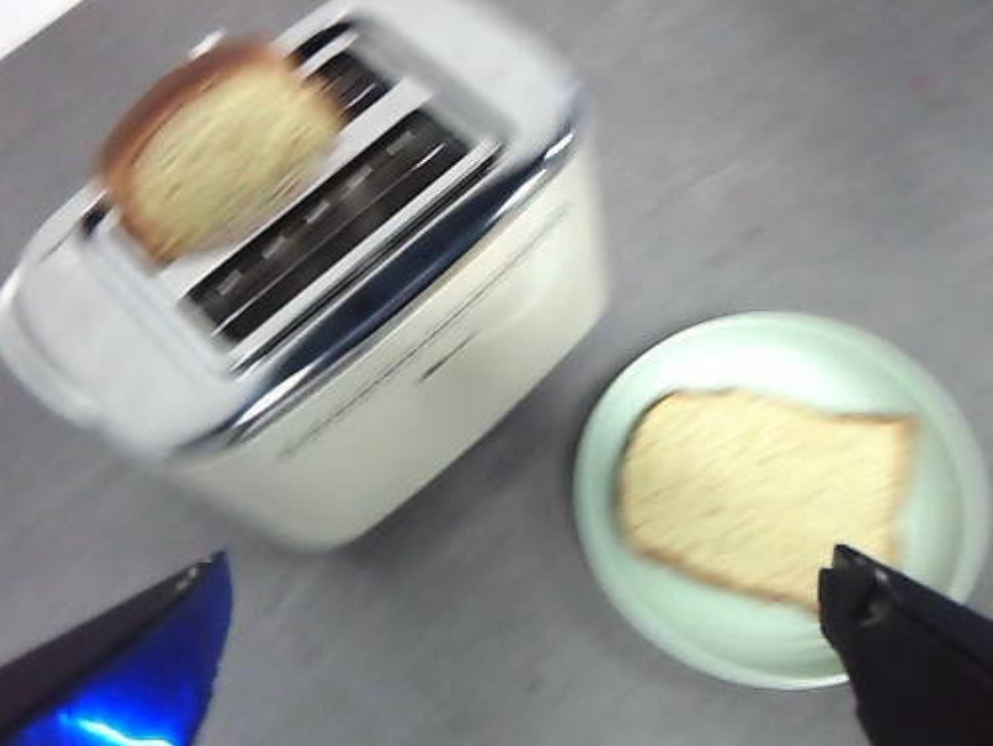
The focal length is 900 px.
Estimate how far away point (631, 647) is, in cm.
47.0
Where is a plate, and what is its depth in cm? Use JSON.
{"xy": [822, 364], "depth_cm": 50.0}
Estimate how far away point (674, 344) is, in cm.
50.7
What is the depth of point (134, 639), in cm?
10.3
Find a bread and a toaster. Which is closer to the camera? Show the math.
Bread: at (742, 485), depth ≈ 47.8 cm
Toaster: at (300, 370), depth ≈ 35.0 cm
Depths: 35.0 < 47.8
Answer: toaster
